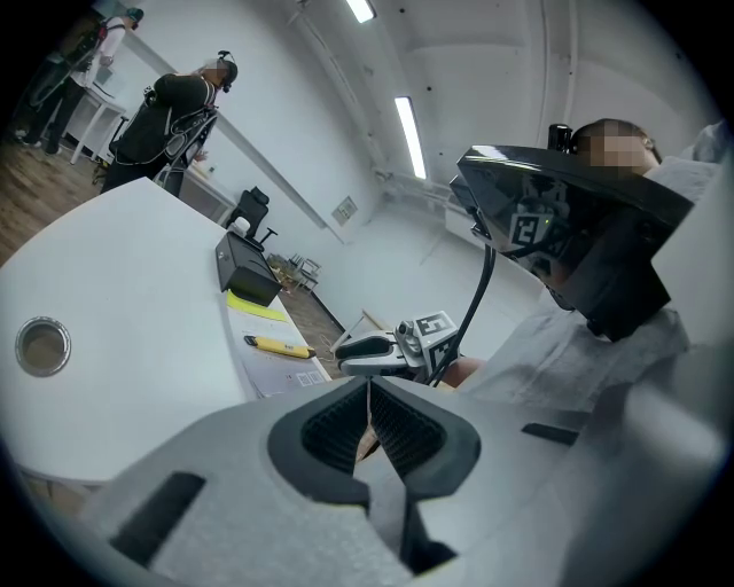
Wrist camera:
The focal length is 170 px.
* **farther from viewpoint the surface at (439, 141) vs the surface at (365, 186):** the surface at (365, 186)
* **direct distance the surface at (439, 141)–the surface at (354, 195):** 6.2 feet
* **Distance (the surface at (255, 226), the surface at (296, 225)):** 2.7 feet
* **line length the surface at (375, 252) to the surface at (427, 193):** 5.1 feet
* **the surface at (375, 252) depth value:** 11.5 feet
* **measured depth of the surface at (255, 226):** 7.3 feet
* **sensor-to-surface at (427, 193) distance:** 9.5 feet
